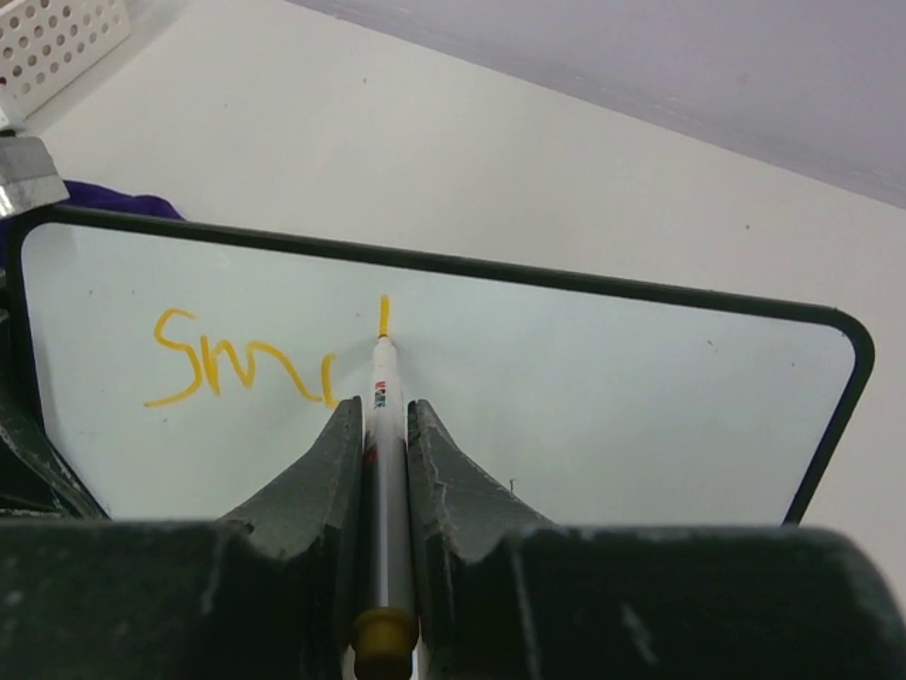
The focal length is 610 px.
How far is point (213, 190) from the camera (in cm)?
46.2
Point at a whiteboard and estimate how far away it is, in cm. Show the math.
Position in the image: (649, 403)
Opposite edges: (25, 356), (831, 448)
Size in pixels = √((831 − 25)² + (448 − 356)²) = 811 px
Physical size ≈ 29.9 cm
Distance from the camera = focal length × physical size ÷ size in pixels = 610 × 29.9 ÷ 811 = 22.5 cm
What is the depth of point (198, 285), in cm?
21.4
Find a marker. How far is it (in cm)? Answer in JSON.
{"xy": [385, 624], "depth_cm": 7.7}
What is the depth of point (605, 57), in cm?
51.6
